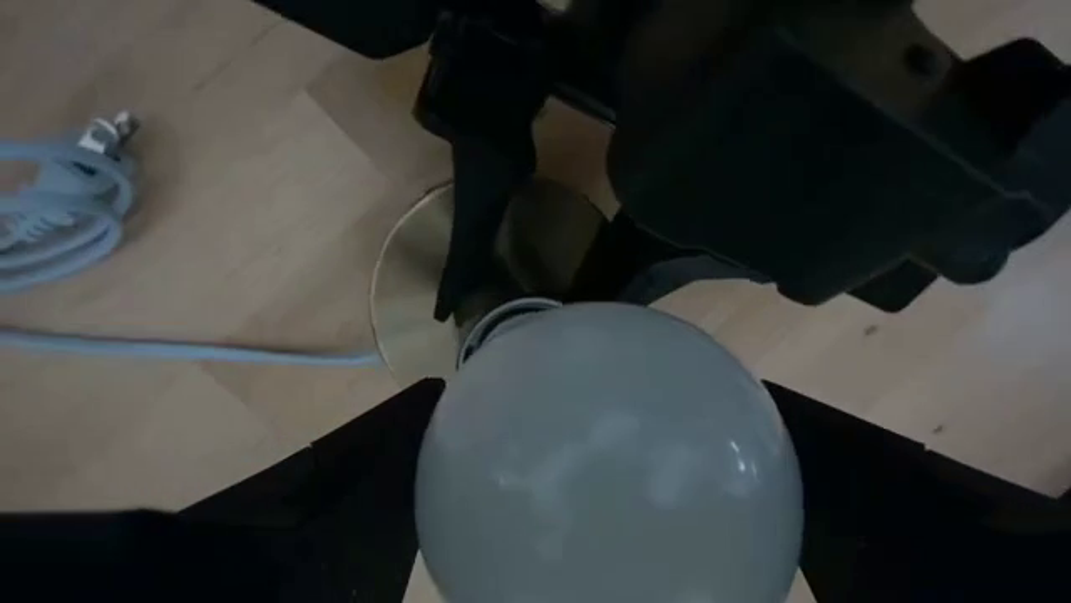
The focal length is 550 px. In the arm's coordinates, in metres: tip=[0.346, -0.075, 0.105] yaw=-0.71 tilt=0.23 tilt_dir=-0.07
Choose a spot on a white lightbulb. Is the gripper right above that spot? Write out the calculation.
White lightbulb: pixel (611, 453)
Where the gripper would land: (591, 398)
Error right in the picture ≈ -0.007 m (measured parallel to the ground, though from here the point appears right of the landing spot)
Error up in the picture ≈ 0.007 m (measured parallel to the ground, though from here the point appears below the landing spot)
Picture right, in the arm's axes = (cos(yaw), sin(yaw)) = (cos(-0.71), sin(-0.71)) = (0.758, -0.652)
Picture up, in the arm's axes = (-sin(yaw), cos(yaw)) = (0.652, 0.758)
Move = error right × picture right + error up × picture up = -0.007 × (0.758, -0.652) + 0.007 × (0.652, 0.758) = (-0.001, 0.010) m
Target = tip + move = (0.346, -0.075) + (-0.001, 0.010) = (0.345, -0.065) m
Distance to move = √((-0.001)² + 0.010²) = 0.010 m
Lined up (within 0.02 m)? 0.010 < 0.02, so yes
